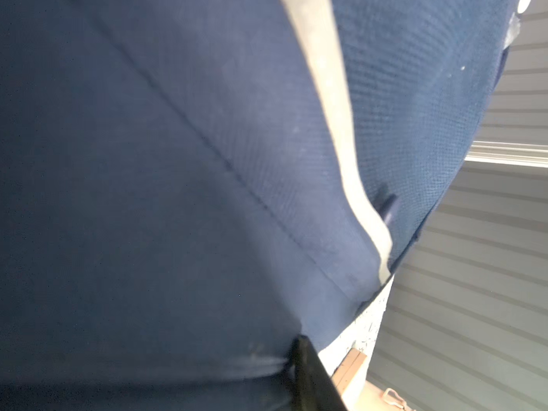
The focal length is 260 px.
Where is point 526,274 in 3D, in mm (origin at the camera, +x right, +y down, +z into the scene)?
(570, 145, 631)

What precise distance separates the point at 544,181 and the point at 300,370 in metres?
0.876

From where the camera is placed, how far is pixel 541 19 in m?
0.432

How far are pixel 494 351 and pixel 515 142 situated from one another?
0.470 m

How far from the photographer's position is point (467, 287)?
0.675 metres

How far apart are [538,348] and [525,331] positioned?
33 mm

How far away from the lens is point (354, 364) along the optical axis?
18.97 inches

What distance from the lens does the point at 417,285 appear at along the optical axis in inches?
28.62

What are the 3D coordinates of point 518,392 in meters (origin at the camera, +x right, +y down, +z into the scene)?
(0.505, 0.363, 0.579)

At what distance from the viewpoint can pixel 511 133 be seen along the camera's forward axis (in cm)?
66.6

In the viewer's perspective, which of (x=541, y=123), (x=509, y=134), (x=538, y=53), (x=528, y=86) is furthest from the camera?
(x=509, y=134)

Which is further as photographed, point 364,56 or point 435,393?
point 435,393

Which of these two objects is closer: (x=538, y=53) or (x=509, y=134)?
(x=538, y=53)

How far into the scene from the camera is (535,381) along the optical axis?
1.882 feet

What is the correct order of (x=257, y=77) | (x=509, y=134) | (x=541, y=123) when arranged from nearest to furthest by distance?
(x=257, y=77), (x=541, y=123), (x=509, y=134)

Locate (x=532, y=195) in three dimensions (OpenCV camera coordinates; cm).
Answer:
(62.3, -2.5, 67.0)

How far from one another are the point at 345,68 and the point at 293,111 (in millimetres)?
14

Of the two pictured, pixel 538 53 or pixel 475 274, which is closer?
pixel 538 53

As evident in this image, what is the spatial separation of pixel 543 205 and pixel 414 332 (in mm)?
411

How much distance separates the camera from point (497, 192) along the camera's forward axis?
2.313ft

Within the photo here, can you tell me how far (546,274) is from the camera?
0.615 m

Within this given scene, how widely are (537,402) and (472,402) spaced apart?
0.108 meters

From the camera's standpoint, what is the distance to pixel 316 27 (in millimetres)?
46
